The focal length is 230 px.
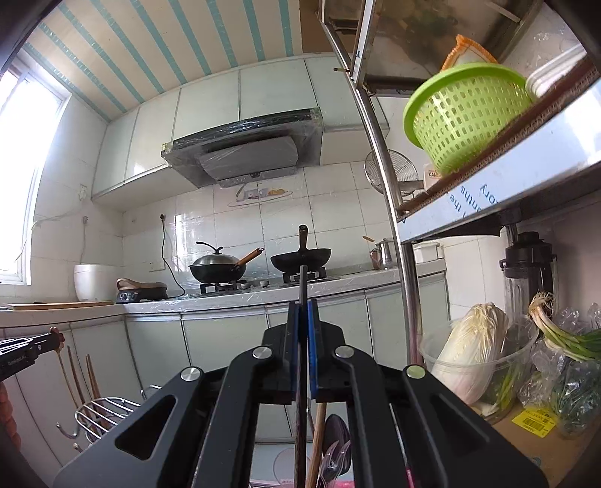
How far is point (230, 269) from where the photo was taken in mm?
1136

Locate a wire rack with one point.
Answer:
(106, 411)

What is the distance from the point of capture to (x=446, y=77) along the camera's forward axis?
0.15 m

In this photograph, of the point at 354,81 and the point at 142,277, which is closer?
the point at 354,81

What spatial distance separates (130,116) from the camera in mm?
1256

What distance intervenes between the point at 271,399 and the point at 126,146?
6.184 feet

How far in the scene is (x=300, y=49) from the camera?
1178 mm

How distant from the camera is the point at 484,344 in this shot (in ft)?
0.87

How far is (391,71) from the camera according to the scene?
0.43 meters

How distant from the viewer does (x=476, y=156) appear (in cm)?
17.5

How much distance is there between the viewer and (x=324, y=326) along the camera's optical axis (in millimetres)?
101

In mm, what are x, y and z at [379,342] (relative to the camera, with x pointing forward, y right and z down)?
(849, 319, 389)

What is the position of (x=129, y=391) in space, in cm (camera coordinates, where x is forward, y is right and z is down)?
(74.3, -86.5, 72.5)

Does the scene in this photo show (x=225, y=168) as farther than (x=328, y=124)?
Yes

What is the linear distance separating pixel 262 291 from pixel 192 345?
418 millimetres

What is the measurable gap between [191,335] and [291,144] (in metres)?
1.14

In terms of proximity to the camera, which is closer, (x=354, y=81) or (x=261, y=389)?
(x=261, y=389)

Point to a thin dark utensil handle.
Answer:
[302,285]

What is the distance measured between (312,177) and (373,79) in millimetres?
1096
